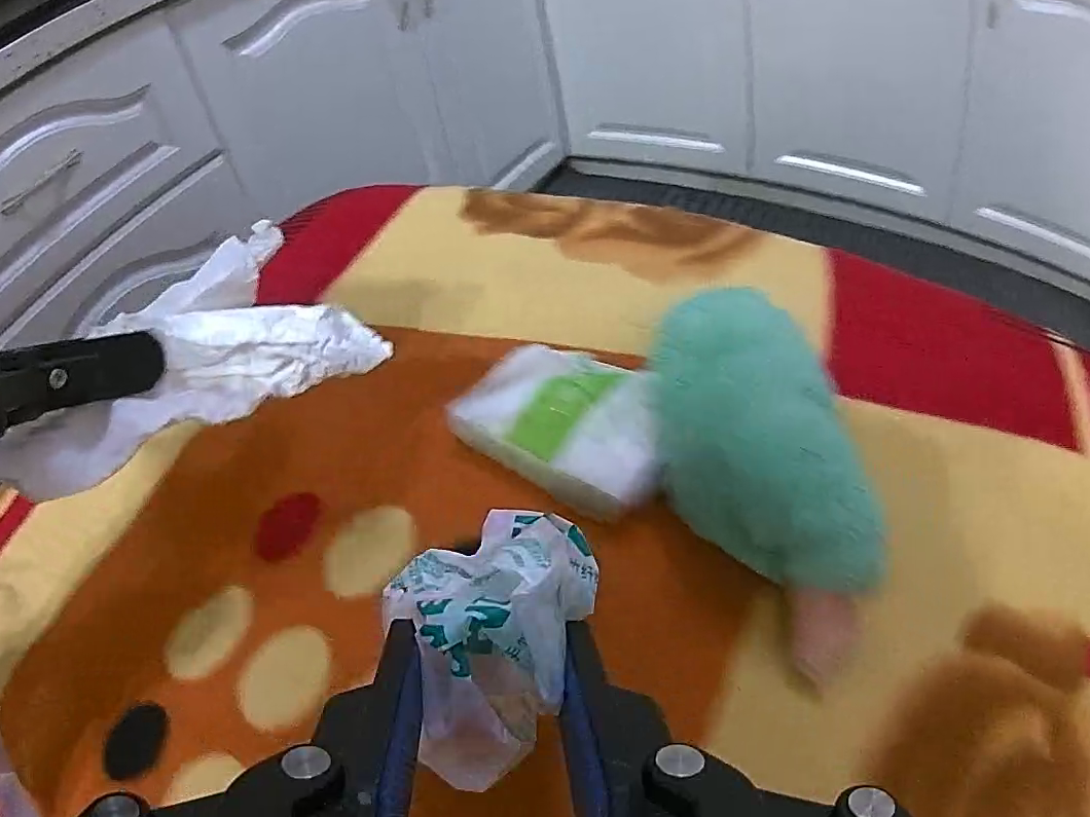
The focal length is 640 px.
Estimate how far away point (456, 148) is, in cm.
105.8
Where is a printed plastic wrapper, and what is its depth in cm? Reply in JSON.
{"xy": [498, 606], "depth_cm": 10.3}
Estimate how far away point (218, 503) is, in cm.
25.1
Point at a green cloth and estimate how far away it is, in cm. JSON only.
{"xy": [765, 437], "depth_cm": 15.0}
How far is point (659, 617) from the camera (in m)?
0.180
